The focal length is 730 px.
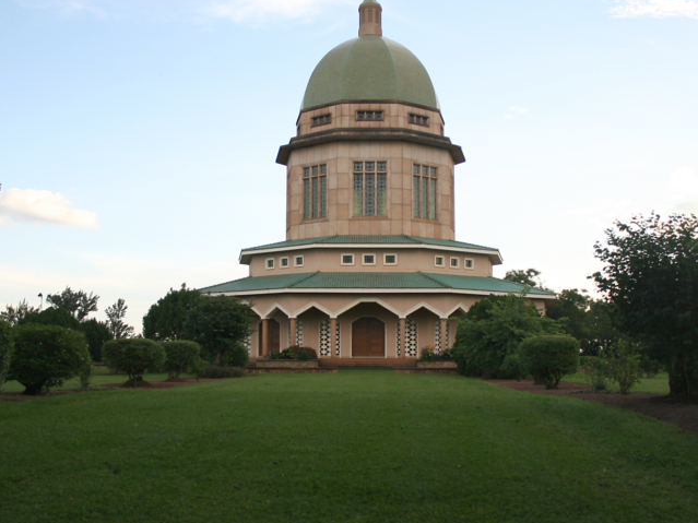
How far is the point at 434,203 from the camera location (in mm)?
47470

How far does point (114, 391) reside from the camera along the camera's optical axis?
17964 mm

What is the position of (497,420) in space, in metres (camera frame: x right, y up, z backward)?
(2.60, -2.78, -12.76)

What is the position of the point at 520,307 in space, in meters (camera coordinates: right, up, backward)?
(6.81, -1.81, -28.86)

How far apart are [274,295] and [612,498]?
3267 cm

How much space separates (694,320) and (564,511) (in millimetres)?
9619

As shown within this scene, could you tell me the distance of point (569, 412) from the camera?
14.1 meters

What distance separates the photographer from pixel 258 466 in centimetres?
920

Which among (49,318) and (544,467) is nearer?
(544,467)

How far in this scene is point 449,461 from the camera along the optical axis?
955 cm

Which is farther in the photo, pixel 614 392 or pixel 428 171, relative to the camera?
pixel 428 171

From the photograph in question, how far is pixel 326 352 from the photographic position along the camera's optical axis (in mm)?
41147

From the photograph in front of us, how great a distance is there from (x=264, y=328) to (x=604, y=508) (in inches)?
1366

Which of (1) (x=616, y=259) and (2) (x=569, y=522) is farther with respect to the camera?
(1) (x=616, y=259)

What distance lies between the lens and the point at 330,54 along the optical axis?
1984 inches

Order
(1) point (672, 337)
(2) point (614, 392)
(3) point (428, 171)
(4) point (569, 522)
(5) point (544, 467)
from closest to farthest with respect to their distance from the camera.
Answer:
(4) point (569, 522), (5) point (544, 467), (1) point (672, 337), (2) point (614, 392), (3) point (428, 171)

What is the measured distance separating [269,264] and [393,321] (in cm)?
902

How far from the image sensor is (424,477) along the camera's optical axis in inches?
349

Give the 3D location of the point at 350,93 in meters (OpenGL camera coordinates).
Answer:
(0.08, 11.08, -47.40)

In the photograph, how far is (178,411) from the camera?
13418mm

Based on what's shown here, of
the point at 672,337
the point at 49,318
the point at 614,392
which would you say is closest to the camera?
the point at 672,337

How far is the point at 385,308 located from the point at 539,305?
874 centimetres

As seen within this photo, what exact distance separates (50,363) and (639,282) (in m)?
13.5
